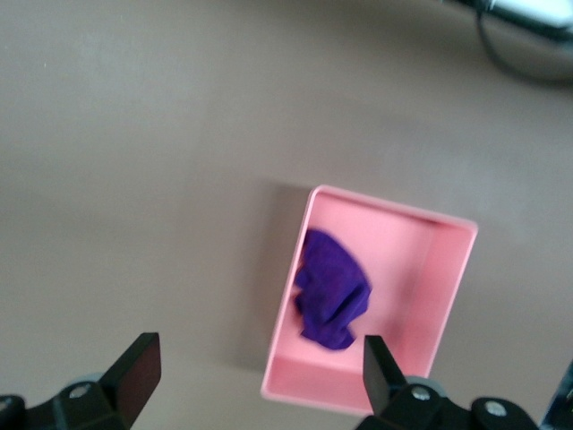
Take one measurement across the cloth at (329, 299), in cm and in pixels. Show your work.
Actual size ≈ 16.7 cm
Edges: (319, 343), (342, 247)
Apparent size = sqrt((342 - 319)^2 + (343 - 247)^2) = 99 px
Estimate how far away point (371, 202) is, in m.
0.530
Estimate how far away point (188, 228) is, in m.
0.563
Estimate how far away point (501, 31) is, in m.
0.540
